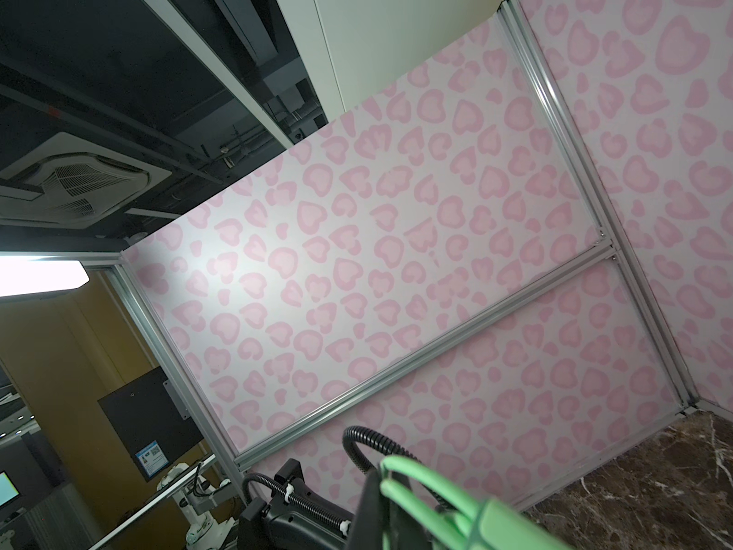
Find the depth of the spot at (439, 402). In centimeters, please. roughly 75.2 centimeters
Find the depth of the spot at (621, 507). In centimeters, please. roughly 56.7 centimeters
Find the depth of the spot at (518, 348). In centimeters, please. roughly 73.2 centimeters
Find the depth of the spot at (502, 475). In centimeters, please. roughly 75.5 centimeters
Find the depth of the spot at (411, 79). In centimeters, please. roughly 69.2 centimeters
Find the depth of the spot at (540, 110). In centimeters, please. roughly 68.0 centimeters
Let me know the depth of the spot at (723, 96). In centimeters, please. roughly 39.8 centimeters
